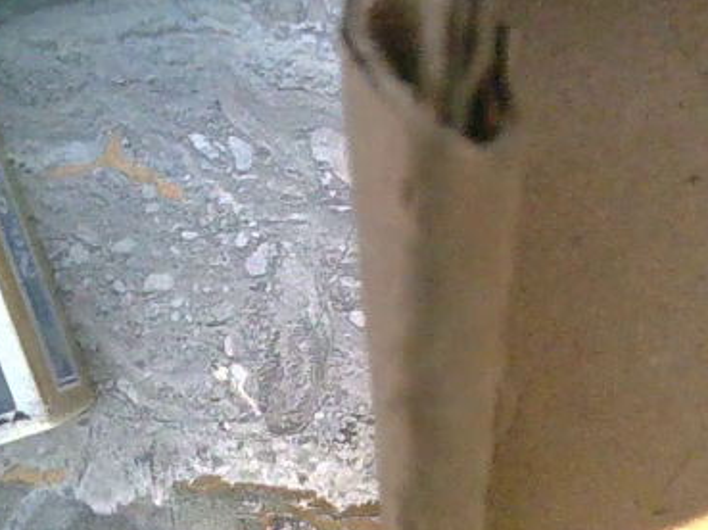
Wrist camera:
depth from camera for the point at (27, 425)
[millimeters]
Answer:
Approximately 100 millimeters.
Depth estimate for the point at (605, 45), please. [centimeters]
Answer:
Approximately 12.1 centimeters.
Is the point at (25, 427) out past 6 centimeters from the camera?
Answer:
Yes.
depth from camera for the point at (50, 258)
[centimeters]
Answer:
Approximately 12.0 centimeters.
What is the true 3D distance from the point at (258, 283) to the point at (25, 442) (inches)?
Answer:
Approximately 1.7 inches.
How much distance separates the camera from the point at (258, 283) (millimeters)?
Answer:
Approximately 122 millimeters.
